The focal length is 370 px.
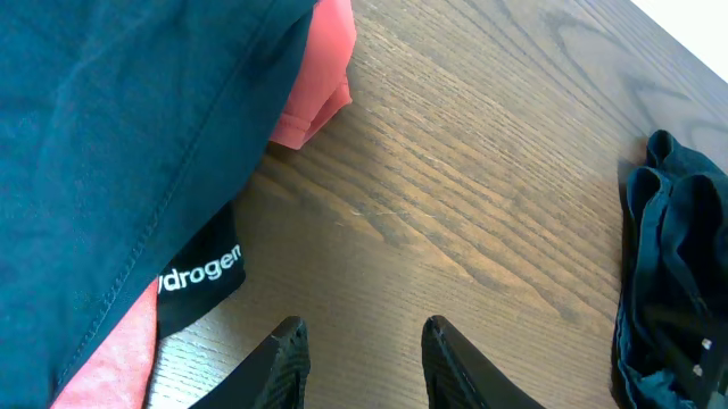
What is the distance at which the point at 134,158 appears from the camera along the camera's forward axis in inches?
5.98

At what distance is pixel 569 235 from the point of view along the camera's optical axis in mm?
303

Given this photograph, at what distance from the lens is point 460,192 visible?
26.8 centimetres

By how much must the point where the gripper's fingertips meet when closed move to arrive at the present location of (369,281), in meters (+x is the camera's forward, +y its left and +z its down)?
(0.135, -0.002, 0.014)

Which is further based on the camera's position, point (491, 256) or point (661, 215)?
point (661, 215)

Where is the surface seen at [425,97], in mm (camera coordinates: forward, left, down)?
(269, -43, -79)

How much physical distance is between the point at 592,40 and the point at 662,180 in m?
0.149

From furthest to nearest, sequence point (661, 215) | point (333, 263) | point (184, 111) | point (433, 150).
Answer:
point (661, 215), point (433, 150), point (333, 263), point (184, 111)

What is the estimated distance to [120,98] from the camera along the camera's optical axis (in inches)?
6.00

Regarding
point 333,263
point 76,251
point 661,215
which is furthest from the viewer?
point 661,215

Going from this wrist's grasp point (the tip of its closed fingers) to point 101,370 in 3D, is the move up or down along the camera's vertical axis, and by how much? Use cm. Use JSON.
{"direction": "down", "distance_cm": 3.6}

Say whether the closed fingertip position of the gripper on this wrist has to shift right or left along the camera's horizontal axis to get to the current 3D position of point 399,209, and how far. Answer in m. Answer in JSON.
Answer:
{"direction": "right", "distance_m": 0.023}

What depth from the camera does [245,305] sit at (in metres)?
0.201

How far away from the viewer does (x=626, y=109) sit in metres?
0.360

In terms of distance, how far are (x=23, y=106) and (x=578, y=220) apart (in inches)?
14.09

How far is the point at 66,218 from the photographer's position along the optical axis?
14.0 cm

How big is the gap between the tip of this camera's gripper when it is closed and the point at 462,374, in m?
0.035

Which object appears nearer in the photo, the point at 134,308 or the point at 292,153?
the point at 134,308

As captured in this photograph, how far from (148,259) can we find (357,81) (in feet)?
0.547

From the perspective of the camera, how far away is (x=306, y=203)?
22.3 centimetres

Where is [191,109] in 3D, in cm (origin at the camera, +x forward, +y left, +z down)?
(16.5, 7.9, -4.3)

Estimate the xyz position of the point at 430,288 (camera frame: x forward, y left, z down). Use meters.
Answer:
(0.246, -0.042, 0.055)

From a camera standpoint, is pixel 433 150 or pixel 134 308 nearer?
pixel 134 308

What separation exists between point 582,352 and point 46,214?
0.347 m

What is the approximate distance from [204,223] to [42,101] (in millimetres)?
76

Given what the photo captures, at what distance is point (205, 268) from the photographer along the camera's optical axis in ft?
0.551

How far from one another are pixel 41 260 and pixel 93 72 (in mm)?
78
